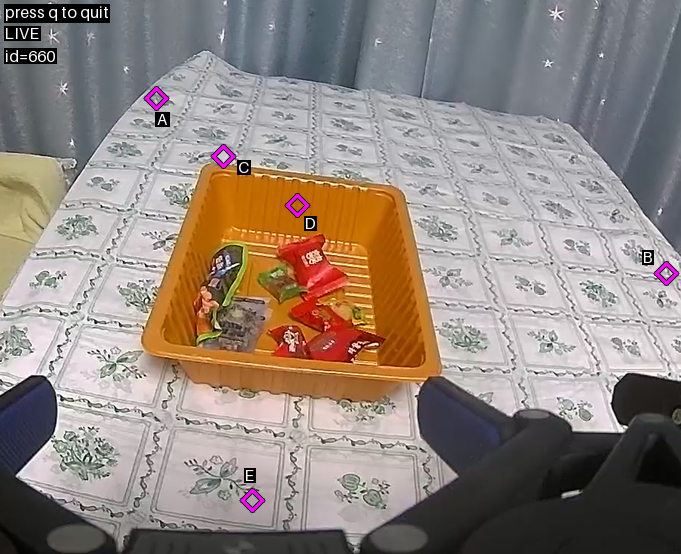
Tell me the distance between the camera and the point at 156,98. 32.6 inches.
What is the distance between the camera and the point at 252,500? 14.2 inches.
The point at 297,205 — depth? 23.2 inches.
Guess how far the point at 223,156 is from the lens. 28.1 inches.
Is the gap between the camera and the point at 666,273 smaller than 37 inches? Yes.
